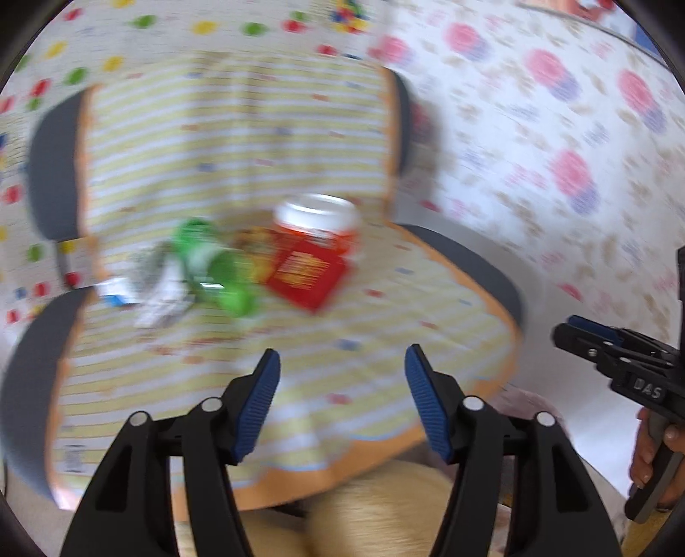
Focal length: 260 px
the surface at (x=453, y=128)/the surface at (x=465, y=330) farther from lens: surface at (x=453, y=128)
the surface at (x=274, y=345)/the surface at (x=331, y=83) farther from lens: surface at (x=331, y=83)
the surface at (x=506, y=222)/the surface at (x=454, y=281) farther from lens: surface at (x=506, y=222)
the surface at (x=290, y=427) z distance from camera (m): 0.193
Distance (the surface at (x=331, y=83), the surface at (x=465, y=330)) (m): 0.463
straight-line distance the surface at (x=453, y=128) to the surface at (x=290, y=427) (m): 0.783
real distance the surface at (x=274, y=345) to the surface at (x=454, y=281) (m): 0.271
